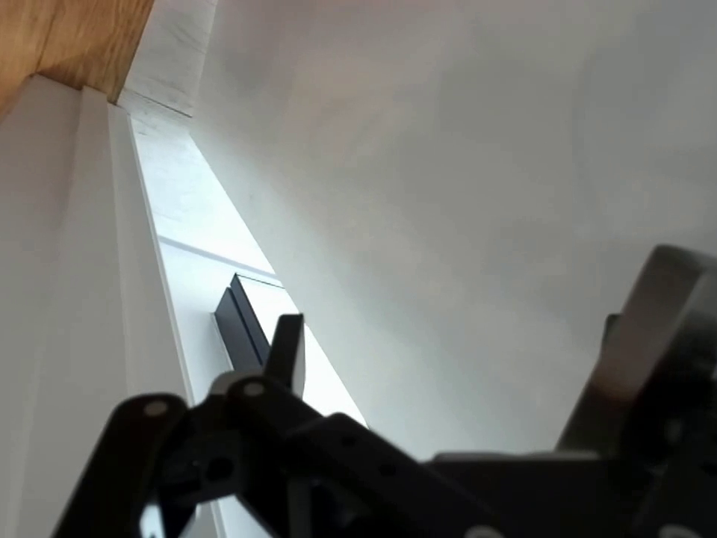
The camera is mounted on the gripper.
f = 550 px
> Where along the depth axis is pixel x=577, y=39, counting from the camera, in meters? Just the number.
0.249
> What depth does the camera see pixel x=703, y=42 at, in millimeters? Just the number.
204
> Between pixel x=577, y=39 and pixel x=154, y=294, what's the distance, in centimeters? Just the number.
28.0
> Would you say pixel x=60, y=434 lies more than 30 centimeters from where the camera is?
No
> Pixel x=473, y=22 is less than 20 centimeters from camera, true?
No
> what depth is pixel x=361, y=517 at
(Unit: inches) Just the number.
3.1
